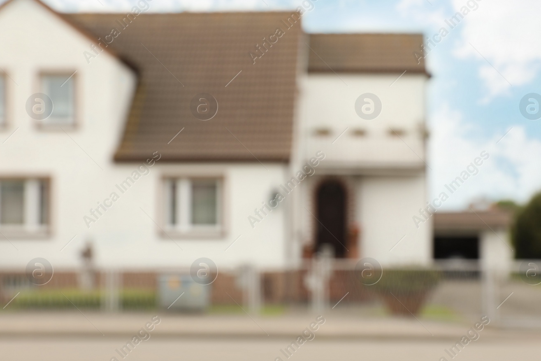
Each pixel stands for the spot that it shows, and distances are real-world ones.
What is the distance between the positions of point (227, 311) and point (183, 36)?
30.5 ft

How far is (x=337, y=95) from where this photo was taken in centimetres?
2302

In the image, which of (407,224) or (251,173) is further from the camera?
(407,224)

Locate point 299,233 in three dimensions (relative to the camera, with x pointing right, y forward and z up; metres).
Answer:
(0.83, 20.52, -1.53)

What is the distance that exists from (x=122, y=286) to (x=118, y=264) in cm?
267

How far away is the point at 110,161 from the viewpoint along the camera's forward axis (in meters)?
18.4

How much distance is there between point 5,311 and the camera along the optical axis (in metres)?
15.6

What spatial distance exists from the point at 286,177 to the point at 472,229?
1472cm

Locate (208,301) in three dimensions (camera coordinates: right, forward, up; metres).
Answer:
(-1.44, 16.53, -2.81)

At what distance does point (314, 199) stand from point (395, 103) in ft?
13.5

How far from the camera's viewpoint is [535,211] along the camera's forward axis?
34.3 m

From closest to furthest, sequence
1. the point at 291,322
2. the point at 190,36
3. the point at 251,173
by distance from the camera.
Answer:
1. the point at 291,322
2. the point at 251,173
3. the point at 190,36

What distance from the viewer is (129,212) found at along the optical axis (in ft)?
60.3

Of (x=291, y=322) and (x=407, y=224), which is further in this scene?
(x=407, y=224)

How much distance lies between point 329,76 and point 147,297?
10.7m

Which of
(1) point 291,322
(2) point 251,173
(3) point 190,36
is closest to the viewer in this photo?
(1) point 291,322

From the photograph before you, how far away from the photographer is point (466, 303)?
555 inches

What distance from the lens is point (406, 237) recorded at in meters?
22.0

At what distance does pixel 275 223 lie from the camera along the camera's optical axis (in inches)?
710

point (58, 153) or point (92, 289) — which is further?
point (58, 153)

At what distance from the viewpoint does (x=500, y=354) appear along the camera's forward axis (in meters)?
10.8

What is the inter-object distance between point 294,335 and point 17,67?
10.9 m

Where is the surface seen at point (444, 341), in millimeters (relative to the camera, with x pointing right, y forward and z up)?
(3045, 12340, -2801)
